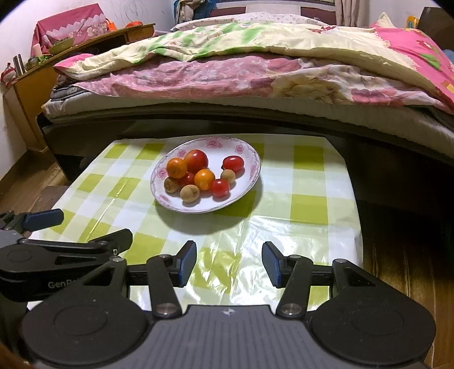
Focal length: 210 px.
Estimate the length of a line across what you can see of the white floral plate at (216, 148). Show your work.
True size ≈ 18.0 cm
Edges: (152, 192), (259, 156)
Size in pixels = √((259 - 152)² + (192 - 156)²) = 113 px
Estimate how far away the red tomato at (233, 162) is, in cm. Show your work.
True size ≈ 3.5 cm
Edges: (223, 160), (243, 165)
Size in pixels = √((243 - 223)² + (165 - 160)²) = 21 px
Distance = focal length · true size / size in pixels = 210 · 3.5 / 21 = 35.0 cm
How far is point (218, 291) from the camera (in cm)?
23.3
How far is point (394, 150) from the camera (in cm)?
31.1
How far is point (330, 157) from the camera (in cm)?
35.1
